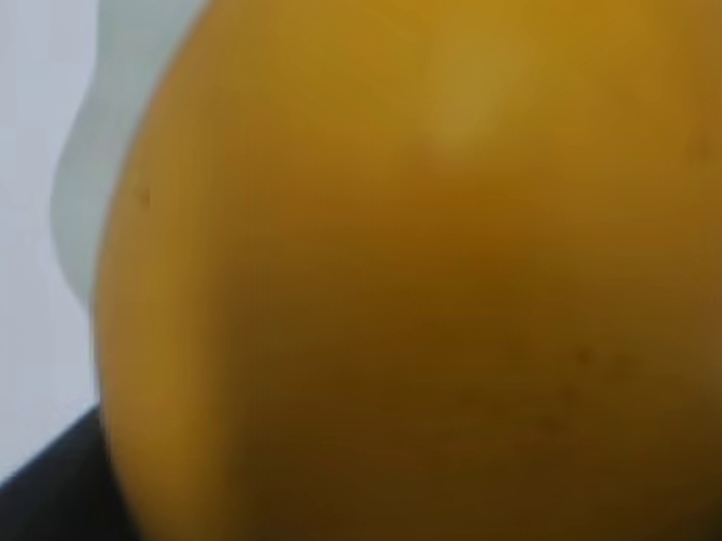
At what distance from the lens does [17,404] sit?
0.318m

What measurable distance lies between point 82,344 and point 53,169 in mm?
55

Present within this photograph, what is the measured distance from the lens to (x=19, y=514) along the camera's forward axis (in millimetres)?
93

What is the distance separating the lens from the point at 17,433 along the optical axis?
0.318m

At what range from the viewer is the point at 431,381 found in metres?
0.074

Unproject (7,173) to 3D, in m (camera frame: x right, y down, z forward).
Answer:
(-0.109, -0.030, 0.323)

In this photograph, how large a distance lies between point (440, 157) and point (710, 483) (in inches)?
1.65

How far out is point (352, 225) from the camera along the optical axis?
0.237 ft

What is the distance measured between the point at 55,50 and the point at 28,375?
101 millimetres

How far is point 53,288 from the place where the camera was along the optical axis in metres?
0.320

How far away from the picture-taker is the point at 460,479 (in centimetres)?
7.7

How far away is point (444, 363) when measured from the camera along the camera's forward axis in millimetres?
74

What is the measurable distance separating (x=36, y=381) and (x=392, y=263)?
0.879ft

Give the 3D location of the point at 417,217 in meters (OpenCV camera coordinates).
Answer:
(0.004, -0.004, 0.071)

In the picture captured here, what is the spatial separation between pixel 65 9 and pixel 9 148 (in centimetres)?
4.7

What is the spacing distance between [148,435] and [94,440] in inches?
0.74

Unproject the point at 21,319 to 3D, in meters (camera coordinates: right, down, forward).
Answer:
(-0.102, 0.014, 0.320)

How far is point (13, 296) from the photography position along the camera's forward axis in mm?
320
